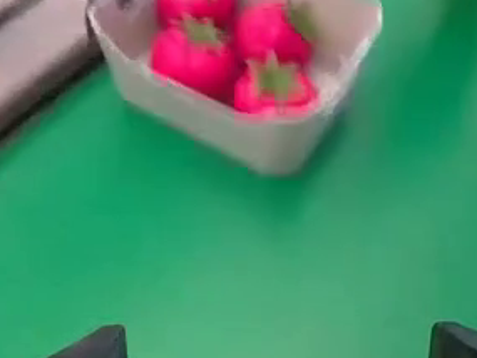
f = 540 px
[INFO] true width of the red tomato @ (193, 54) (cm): 6.9
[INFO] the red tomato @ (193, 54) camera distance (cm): 41.2
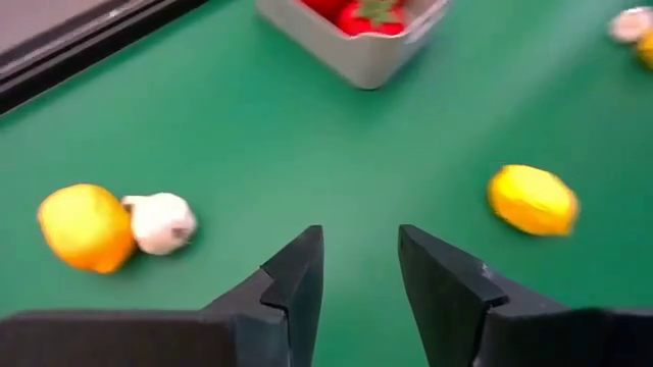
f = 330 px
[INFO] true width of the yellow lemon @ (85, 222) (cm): 7.0
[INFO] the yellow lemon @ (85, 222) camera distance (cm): 23.0
